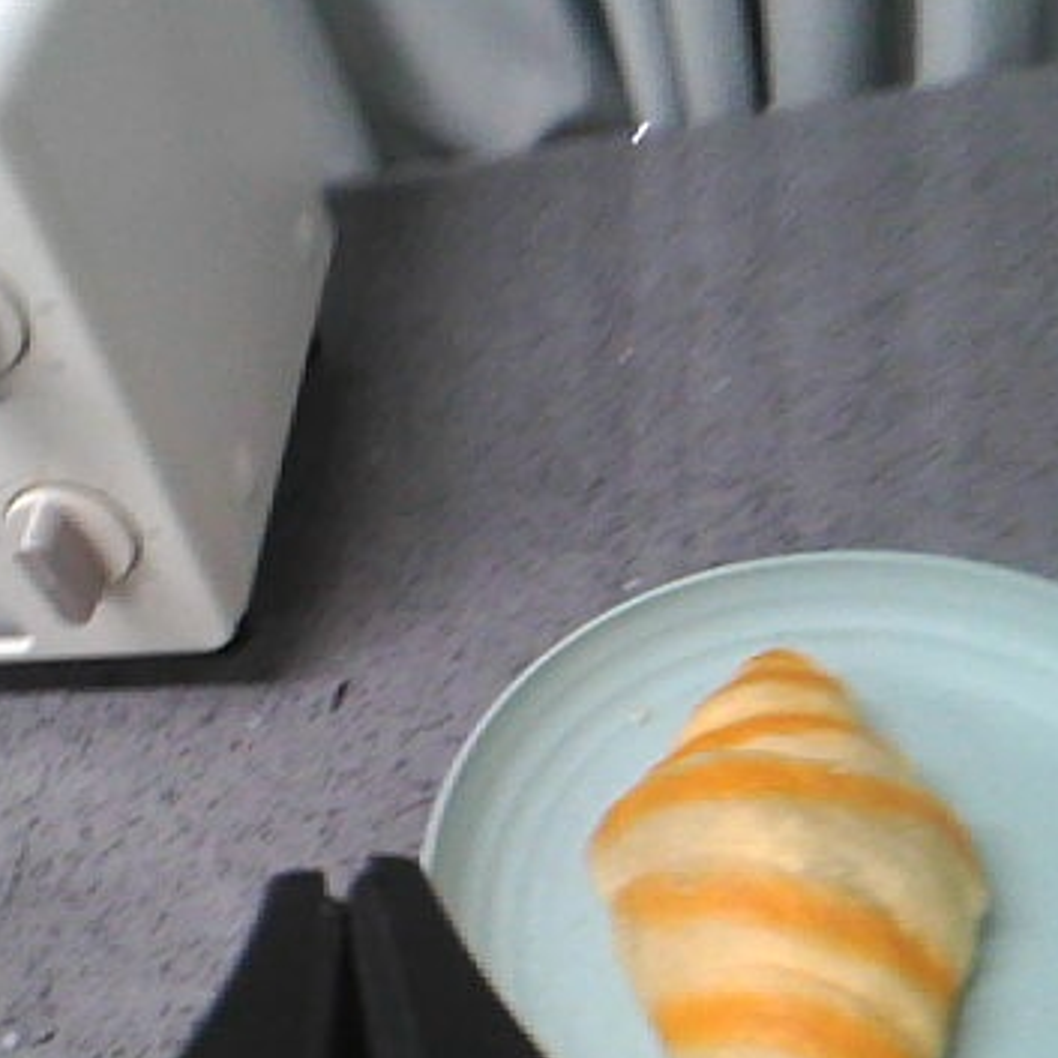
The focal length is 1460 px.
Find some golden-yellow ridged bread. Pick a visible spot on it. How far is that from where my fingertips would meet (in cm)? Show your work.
Where the fingertips would meet: at (367, 975), depth ~ 11.7 cm
Golden-yellow ridged bread: at (789, 885), depth ~ 30.4 cm
Ahead = object depth - fingertip depth = 30.4 - 11.7 = 18.7 cm
Right of the fingertips ~ 8.8 cm
Down from the fingertips ~ 3.2 cm
Straight-line distance = sqrt(ahead**2 + right**2 + down**2) = sqrt(18.7**2 + 8.8**2 + 3.2**2) = 20.9 cm
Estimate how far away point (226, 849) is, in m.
0.41
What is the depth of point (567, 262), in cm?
56.1
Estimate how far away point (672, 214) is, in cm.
56.6
